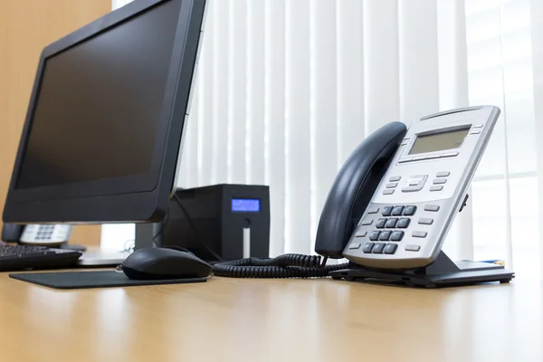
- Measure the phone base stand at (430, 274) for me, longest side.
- 21.7 cm or so.
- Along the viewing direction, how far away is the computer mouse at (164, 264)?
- It's roughly 103.5 cm from the lens.
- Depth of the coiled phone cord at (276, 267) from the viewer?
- Looks like 114.6 cm.
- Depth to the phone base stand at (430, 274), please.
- Maybe 99.8 cm.
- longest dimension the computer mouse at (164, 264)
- Probably 10.6 cm.
